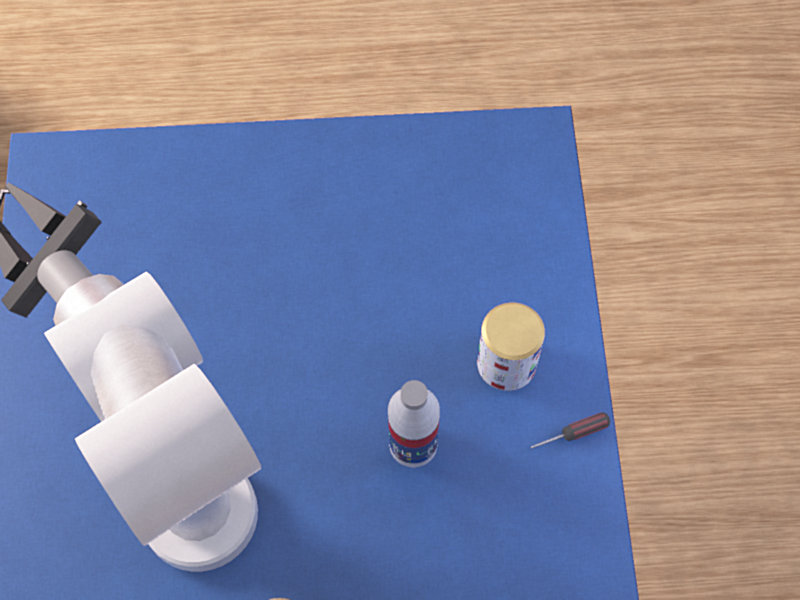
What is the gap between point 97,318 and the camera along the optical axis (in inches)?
44.82

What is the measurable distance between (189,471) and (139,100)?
77.01 inches

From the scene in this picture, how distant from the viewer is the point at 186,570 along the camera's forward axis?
1.417 meters

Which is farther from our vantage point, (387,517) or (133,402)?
(387,517)

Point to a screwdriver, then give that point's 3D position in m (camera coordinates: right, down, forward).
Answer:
(582, 428), at (0.222, 0.156, 1.472)

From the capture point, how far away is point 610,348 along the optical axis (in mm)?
2502

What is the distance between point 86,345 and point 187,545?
368 millimetres

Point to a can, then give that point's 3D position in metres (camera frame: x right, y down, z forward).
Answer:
(510,346), at (0.129, 0.054, 1.419)

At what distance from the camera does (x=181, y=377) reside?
990mm

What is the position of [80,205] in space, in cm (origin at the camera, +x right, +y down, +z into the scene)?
(-33.2, -9.8, 125.8)

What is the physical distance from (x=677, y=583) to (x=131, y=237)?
128.1 centimetres

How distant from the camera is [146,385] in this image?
1024 mm

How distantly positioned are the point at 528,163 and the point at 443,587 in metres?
0.587

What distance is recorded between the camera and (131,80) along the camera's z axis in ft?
9.156

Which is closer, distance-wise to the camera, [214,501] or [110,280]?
[110,280]

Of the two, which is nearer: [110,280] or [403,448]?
[110,280]

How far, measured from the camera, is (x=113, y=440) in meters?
0.953

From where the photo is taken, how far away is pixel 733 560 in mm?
2316

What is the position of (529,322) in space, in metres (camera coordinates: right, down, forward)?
(0.153, 0.027, 1.432)
